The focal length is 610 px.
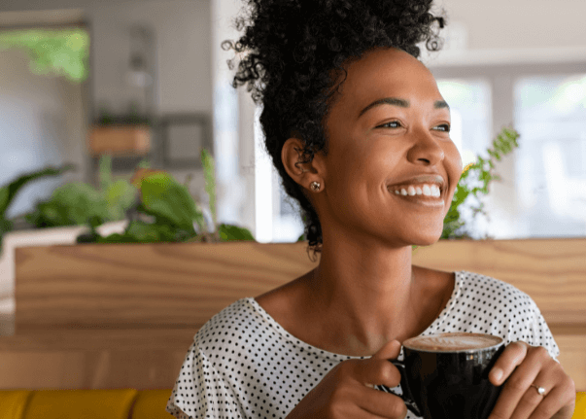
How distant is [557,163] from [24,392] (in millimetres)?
6274

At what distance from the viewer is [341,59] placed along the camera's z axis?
86 centimetres

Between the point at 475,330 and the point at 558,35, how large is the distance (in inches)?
239

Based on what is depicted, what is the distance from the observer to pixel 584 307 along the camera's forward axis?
1.20 m

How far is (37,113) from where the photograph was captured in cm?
891

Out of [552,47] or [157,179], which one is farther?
[552,47]

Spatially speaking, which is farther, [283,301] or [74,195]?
[74,195]

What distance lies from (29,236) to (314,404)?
1.81 metres

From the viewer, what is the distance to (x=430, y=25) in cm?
102

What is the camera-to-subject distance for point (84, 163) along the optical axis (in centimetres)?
654

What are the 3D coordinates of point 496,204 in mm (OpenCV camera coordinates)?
(2108, -50, 6314)

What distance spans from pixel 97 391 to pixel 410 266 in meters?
0.58

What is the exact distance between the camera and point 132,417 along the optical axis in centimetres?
100

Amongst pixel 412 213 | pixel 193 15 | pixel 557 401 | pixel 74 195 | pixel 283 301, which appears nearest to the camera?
pixel 557 401

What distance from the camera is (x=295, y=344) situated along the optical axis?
90cm

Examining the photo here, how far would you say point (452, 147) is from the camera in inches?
32.3

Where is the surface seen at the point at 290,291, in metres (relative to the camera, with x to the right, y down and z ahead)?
(0.00, 0.13, 0.96)

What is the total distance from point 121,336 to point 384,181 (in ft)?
2.17

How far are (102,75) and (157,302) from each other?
5.31m

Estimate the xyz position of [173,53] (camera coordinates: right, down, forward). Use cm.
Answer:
(-118, -153, 609)

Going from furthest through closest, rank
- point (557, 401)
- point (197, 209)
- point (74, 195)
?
point (74, 195)
point (197, 209)
point (557, 401)

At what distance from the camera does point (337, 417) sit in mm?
591

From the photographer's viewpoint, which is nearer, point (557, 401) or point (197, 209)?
point (557, 401)
